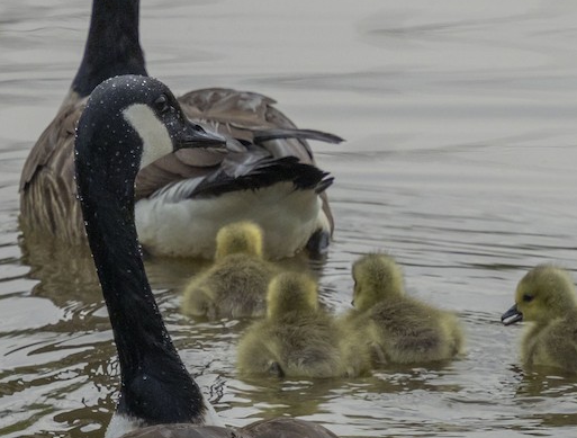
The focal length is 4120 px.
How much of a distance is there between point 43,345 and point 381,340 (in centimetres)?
170

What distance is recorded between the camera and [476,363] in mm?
17860

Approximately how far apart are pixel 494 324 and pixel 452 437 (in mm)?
3400

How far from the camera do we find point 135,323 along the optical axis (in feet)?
47.8

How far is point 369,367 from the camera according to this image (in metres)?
17.6

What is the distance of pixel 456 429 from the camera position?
15805 millimetres

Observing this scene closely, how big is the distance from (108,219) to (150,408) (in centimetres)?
99

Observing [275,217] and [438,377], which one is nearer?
[438,377]

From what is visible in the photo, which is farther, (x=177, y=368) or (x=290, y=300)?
(x=290, y=300)

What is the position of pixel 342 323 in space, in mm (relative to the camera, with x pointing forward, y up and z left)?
(17834, -453, -234)

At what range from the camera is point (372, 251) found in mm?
21455

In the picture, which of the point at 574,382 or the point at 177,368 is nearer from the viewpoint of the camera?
the point at 177,368

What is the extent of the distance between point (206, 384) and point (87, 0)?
57.4 ft

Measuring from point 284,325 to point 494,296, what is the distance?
2.77m

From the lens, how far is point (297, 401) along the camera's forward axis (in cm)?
1670

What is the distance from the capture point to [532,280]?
59.2 feet

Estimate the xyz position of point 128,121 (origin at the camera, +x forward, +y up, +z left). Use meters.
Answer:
(14.78, 0.35, 0.57)

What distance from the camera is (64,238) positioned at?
2248cm

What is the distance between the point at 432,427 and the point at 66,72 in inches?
582

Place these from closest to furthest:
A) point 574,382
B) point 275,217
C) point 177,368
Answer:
point 177,368 → point 574,382 → point 275,217

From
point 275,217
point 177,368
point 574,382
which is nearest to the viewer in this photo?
point 177,368

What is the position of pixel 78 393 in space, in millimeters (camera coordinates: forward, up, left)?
(16957, -719, 867)

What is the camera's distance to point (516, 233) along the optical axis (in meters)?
22.1
